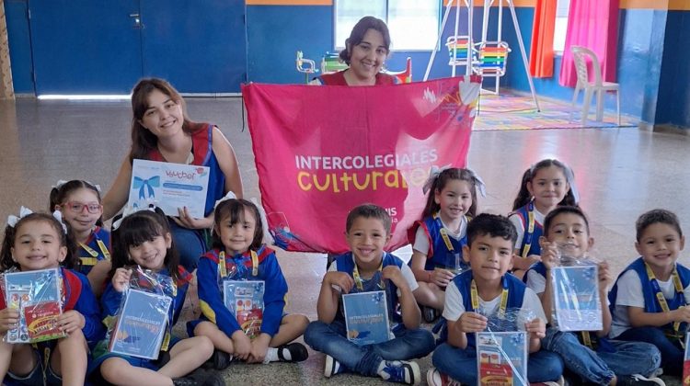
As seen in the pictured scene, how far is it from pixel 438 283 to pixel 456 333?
568mm

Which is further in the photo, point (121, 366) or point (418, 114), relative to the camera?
point (418, 114)

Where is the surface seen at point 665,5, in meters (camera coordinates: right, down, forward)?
(3.89, -2.28, 7.94)

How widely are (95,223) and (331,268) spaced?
3.38 feet

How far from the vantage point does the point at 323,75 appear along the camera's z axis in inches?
138

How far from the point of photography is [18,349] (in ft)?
7.04

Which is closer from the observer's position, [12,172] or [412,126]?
[412,126]

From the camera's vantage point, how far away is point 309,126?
328cm

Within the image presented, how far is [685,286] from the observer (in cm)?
239

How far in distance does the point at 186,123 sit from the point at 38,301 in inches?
44.9

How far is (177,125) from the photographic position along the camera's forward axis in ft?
9.40

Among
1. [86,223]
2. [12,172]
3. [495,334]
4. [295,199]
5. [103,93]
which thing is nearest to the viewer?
[495,334]

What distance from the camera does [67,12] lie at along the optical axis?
1069 cm

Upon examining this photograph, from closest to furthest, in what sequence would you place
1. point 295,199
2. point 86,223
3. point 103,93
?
point 86,223 → point 295,199 → point 103,93

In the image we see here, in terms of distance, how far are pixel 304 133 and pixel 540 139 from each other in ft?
15.6

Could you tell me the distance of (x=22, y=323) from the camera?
2047 mm

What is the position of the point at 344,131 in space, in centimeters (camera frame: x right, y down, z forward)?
(0, -31, 330)

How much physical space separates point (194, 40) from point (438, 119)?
8.60 m

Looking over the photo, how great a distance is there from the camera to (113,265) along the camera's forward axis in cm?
244

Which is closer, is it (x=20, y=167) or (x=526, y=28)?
(x=20, y=167)

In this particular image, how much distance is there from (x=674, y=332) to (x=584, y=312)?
0.41m

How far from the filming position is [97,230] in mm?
2723

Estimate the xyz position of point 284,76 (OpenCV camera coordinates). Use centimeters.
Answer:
(-107, -206, 1156)
